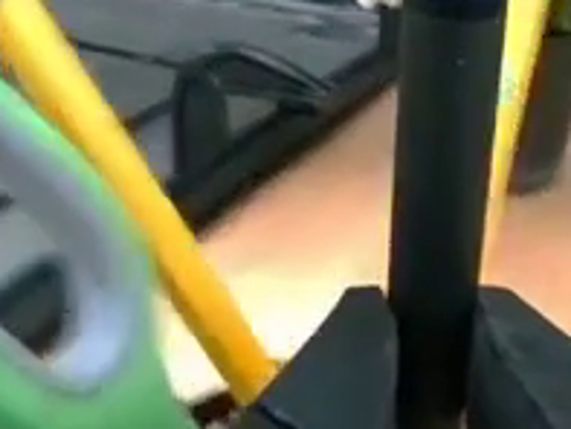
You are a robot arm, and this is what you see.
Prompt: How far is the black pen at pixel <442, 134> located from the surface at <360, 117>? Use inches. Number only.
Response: 15.6

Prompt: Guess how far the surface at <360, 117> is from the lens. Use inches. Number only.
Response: 19.0

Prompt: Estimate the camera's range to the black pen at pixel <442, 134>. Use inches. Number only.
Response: 3.5

